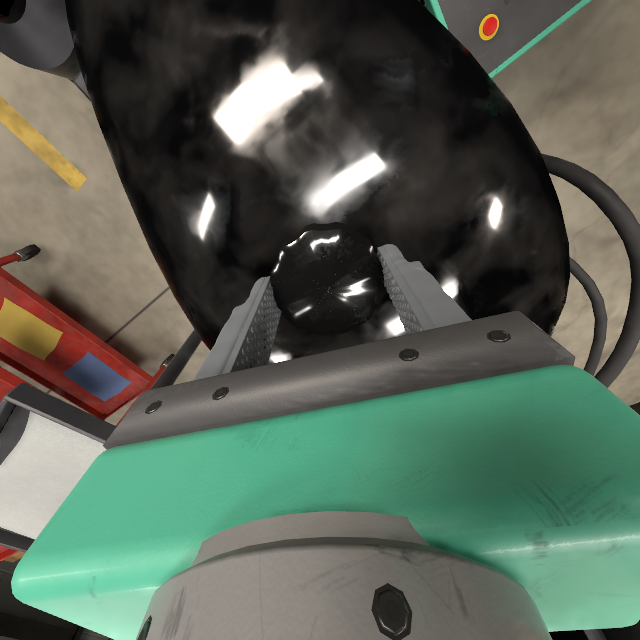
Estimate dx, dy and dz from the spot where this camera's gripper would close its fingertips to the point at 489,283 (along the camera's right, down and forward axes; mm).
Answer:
(117, 1, 17)

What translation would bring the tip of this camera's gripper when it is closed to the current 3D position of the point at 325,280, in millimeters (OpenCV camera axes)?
(-2, 4, -19)

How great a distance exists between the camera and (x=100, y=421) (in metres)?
0.229

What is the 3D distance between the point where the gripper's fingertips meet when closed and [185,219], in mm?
115

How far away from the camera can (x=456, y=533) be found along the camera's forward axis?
37 millimetres

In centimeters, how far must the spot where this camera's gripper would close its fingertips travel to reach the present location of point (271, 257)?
4.4

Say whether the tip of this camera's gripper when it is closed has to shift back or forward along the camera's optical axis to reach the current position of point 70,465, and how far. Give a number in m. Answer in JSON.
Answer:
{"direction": "forward", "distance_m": 0.074}

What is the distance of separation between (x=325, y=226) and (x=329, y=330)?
66 millimetres

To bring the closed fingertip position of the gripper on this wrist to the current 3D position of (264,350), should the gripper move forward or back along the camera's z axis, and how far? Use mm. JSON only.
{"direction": "back", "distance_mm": 45}

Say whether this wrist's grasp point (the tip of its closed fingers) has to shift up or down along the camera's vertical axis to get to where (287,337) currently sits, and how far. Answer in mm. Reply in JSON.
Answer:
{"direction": "down", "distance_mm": 41}

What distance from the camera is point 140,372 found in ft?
4.466

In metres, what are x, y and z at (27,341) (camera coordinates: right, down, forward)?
(-1.359, 0.100, 1.291)

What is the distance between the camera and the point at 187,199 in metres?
0.198

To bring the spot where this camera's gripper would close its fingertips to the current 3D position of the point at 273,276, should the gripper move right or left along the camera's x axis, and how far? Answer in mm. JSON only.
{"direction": "left", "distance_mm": 33}

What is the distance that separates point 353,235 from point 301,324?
0.065m

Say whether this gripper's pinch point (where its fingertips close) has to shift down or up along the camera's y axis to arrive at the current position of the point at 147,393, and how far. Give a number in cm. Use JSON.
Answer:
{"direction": "down", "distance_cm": 5.0}

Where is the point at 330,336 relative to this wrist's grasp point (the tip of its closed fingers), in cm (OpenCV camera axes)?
(0.3, 4.0, 3.4)

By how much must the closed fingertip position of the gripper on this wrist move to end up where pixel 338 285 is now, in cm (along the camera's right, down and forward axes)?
(0.6, 0.7, -1.7)

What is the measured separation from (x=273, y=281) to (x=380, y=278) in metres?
0.065

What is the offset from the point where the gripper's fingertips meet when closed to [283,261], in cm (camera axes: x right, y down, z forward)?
(-2.6, -0.7, -2.1)
